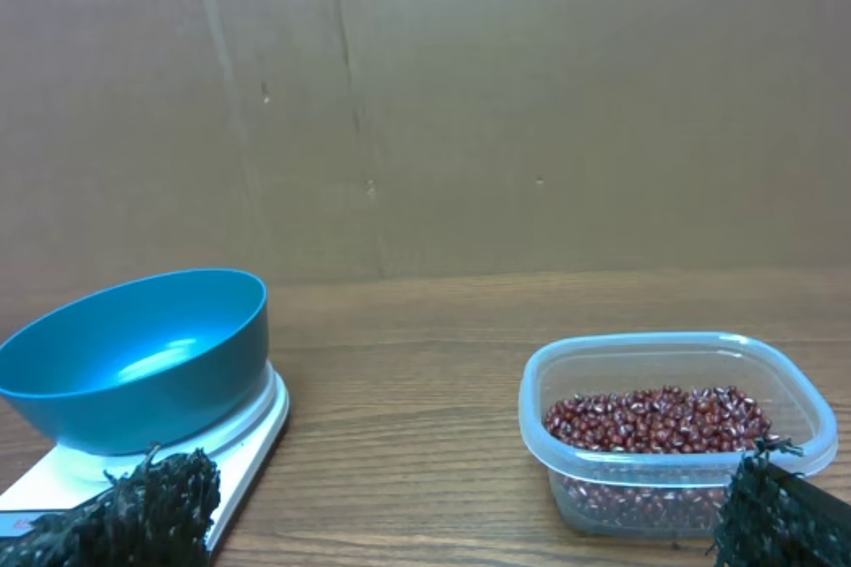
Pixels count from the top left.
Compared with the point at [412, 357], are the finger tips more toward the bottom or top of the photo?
The finger tips are nearer the bottom of the photo than the point at [412, 357].
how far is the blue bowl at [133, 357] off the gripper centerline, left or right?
Should be 275 mm to the left.
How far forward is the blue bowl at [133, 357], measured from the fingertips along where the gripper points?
It's 281 mm.
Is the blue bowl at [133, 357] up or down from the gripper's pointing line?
The gripper should go down.
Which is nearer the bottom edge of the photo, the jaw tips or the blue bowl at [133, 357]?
The jaw tips are closer to the bottom edge than the blue bowl at [133, 357].
